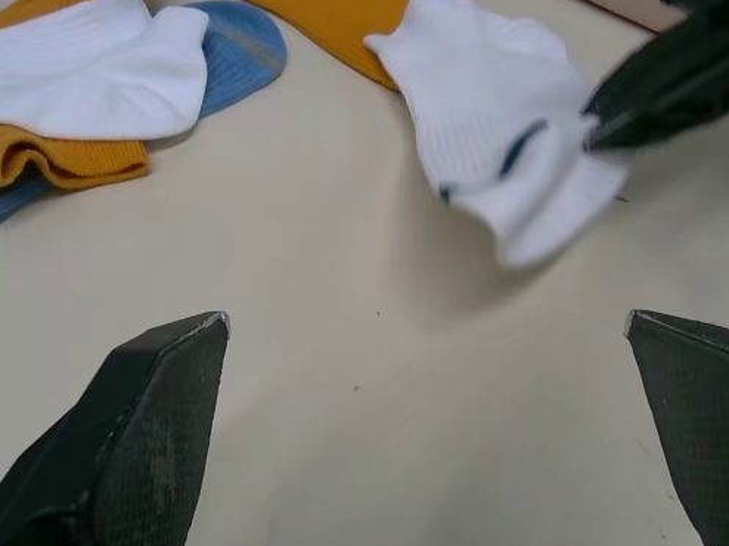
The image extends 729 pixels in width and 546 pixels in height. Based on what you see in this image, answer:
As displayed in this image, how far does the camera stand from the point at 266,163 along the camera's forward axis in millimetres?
245

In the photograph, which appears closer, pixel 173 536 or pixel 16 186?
pixel 173 536

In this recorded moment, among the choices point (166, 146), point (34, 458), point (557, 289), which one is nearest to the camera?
point (34, 458)

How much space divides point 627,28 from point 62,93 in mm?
326

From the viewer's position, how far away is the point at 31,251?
20.1cm

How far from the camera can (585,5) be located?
0.385m

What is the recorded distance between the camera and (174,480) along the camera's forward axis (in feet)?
0.250

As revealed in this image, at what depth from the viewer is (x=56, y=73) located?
25.5cm

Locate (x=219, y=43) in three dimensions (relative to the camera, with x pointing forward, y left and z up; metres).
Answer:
(0.285, 0.071, 0.112)

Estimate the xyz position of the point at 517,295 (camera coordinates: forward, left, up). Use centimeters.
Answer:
(20.1, -5.3, -0.8)

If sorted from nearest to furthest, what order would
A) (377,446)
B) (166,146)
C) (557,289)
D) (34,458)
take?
(34,458) < (377,446) < (557,289) < (166,146)

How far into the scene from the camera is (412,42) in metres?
0.294

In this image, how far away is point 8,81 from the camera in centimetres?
24.4

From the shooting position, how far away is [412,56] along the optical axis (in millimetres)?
286

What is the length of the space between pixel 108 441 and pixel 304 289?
137 millimetres

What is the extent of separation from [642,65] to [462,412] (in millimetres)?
125

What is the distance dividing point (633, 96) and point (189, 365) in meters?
0.163

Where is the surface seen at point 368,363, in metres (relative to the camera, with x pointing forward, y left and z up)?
(0.179, -0.001, -0.028)

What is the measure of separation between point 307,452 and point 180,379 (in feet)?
0.283

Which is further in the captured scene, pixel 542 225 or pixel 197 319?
pixel 542 225

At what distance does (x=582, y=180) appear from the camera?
19.0 cm

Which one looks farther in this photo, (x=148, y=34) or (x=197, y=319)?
(x=148, y=34)

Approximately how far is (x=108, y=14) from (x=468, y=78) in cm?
17.3
